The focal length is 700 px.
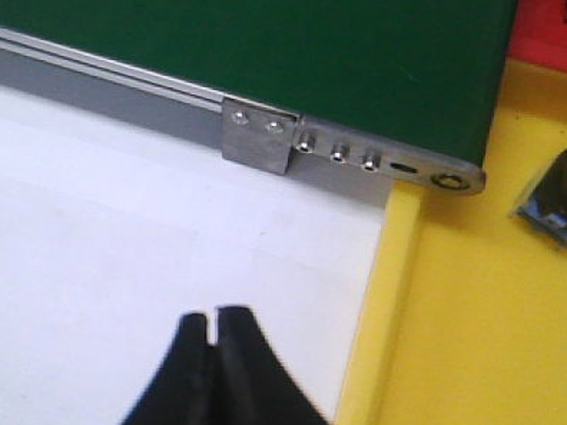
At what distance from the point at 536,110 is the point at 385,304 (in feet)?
0.460

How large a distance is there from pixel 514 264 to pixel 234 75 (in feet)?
0.548

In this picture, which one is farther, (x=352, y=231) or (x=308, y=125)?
(x=352, y=231)

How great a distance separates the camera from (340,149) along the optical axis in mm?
305

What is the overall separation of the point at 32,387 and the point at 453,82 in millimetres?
233

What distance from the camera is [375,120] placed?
0.984 ft

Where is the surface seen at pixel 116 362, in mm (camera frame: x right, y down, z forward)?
(-78, 71, 330)

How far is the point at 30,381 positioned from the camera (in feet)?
1.064

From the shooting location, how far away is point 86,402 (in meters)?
0.324

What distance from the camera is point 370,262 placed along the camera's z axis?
35.5 centimetres

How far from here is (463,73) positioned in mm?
309

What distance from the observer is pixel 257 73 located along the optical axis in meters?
0.302

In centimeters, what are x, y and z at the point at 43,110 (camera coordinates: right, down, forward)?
(-12.7, -5.4, 36.3)

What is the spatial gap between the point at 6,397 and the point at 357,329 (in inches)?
6.44

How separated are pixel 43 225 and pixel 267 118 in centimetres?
13.0

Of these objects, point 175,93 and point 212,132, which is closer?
point 175,93

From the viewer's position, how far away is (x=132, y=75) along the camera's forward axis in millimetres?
302

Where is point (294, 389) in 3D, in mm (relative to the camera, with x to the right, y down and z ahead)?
(1, 22, 89)

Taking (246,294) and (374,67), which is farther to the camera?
(246,294)

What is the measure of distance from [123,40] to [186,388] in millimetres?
241

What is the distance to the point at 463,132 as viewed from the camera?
0.302 meters

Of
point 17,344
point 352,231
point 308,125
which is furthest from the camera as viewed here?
point 352,231

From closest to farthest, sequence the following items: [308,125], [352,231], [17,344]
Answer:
[308,125], [17,344], [352,231]
